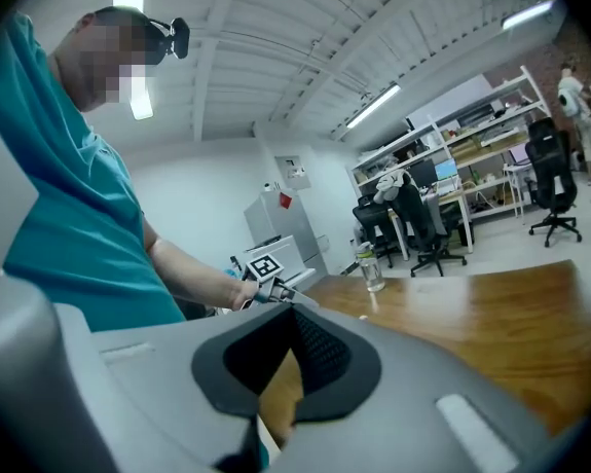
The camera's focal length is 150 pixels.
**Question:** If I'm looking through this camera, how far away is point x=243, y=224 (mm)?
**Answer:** 2758 mm

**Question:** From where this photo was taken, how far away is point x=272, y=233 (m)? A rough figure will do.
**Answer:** 2.26 m

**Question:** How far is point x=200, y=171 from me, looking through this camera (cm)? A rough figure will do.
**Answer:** 251 cm

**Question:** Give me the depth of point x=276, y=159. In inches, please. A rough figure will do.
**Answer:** 124 in

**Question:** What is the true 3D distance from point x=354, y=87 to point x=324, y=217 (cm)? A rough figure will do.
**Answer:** 324 cm

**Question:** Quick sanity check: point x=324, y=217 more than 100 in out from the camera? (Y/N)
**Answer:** Y

